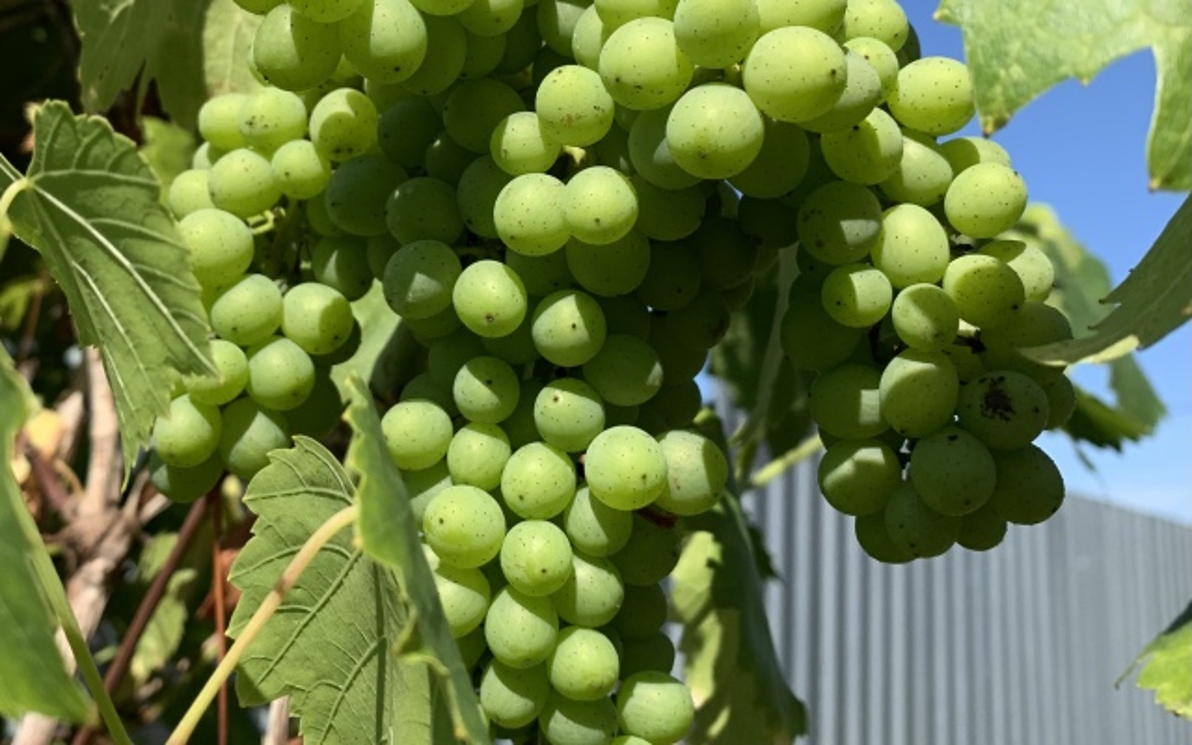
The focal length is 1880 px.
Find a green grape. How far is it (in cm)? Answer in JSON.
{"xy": [794, 73], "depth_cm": 28.3}
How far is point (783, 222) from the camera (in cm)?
32.4
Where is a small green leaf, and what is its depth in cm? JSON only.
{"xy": [1168, 665], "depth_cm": 34.2}
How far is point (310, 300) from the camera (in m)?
0.343
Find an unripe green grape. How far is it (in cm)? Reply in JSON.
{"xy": [1002, 410], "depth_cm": 29.9}
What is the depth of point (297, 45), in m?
0.308
